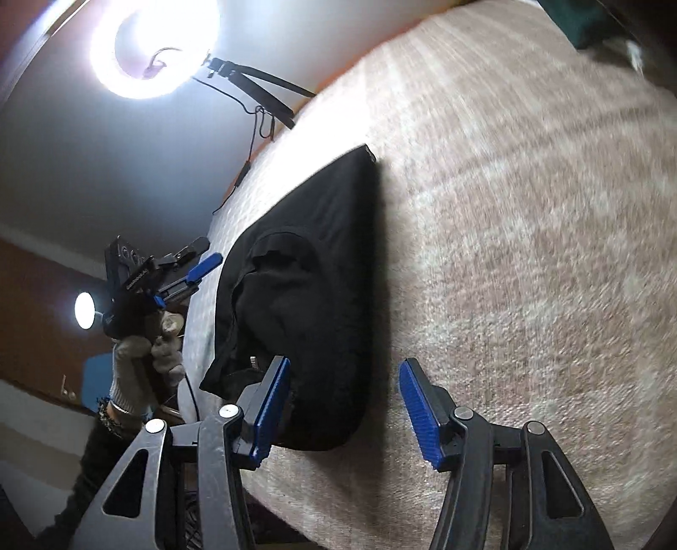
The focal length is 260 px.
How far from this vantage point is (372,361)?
14.1 centimetres

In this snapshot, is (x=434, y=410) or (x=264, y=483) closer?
(x=434, y=410)

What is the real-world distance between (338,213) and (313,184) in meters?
0.06

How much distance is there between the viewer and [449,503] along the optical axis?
0.04m

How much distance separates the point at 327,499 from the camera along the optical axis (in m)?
0.13

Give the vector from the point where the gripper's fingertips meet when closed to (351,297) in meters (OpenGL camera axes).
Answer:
(0.005, 0.035, -0.016)

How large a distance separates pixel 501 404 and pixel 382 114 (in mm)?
245

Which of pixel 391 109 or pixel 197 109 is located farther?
pixel 197 109

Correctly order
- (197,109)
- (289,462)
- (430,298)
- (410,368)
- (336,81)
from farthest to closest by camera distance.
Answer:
1. (197,109)
2. (336,81)
3. (289,462)
4. (430,298)
5. (410,368)

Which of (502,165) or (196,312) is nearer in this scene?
(502,165)

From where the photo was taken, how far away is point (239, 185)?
0.55 metres

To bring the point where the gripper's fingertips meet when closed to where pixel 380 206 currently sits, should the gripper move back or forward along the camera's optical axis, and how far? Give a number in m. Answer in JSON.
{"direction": "forward", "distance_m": 0.041}

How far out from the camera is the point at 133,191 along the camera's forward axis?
2.263 ft

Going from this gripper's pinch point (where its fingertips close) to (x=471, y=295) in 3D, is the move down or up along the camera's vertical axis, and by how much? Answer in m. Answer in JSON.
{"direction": "up", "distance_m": 0.035}

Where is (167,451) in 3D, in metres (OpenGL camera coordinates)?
(-0.051, -0.046, -0.053)

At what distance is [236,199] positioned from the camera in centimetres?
51.0

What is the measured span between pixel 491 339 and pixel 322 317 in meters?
0.09

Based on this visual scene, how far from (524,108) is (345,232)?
146mm

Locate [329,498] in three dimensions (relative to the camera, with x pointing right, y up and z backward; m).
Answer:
(-0.007, -0.132, -0.131)

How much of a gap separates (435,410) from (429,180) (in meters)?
0.13

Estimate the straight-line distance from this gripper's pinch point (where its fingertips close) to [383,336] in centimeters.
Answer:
2.8

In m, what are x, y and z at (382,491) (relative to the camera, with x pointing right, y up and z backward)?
(0.022, -0.106, -0.109)

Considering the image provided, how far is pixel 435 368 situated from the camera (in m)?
0.11

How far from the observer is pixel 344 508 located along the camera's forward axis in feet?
0.40

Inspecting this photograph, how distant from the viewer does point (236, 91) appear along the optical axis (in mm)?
404

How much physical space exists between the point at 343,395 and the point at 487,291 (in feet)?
0.29

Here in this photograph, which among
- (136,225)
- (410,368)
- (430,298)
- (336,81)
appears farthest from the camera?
(136,225)
